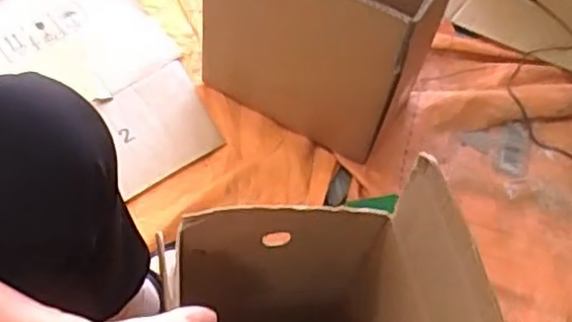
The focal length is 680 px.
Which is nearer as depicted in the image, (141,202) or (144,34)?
(141,202)

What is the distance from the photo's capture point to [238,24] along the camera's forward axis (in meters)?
0.838

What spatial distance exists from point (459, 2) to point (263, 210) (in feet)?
2.565

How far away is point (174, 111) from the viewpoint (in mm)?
931

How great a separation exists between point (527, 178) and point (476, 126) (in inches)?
3.67

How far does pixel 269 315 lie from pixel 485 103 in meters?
0.507

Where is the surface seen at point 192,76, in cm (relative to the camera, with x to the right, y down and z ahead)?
(-13.9, -12.6, 99.0)

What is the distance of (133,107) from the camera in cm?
92.5

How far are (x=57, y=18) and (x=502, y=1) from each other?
0.702 m

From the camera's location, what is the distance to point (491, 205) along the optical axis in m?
0.933

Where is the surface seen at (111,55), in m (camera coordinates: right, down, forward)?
(-0.268, -0.163, 1.012)

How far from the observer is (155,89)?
3.113 ft

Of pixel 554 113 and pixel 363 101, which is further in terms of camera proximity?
pixel 554 113

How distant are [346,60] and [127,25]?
1.262 ft

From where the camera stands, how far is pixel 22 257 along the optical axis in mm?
405

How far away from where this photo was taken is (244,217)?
453 millimetres

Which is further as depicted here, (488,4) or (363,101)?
(488,4)

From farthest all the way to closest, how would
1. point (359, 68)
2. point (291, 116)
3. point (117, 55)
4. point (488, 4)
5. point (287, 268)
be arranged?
point (488, 4)
point (117, 55)
point (291, 116)
point (359, 68)
point (287, 268)

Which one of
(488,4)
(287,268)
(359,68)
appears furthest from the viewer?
(488,4)

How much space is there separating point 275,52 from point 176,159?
18.9 cm

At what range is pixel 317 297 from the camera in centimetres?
59.3

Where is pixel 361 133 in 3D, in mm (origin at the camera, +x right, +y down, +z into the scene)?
(94, -36, 895)

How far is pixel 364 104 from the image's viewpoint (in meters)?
0.862
